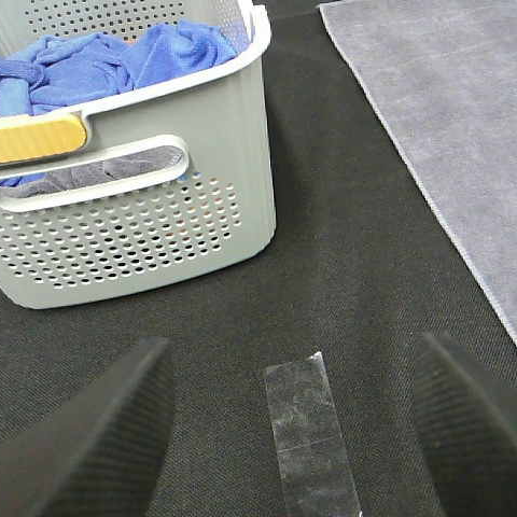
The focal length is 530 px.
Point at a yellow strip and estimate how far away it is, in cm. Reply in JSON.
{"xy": [10, 139], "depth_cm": 29.0}
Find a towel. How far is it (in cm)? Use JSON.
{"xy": [505, 99], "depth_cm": 57.6}
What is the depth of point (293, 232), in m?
0.48
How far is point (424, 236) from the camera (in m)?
0.46
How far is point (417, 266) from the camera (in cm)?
44.2
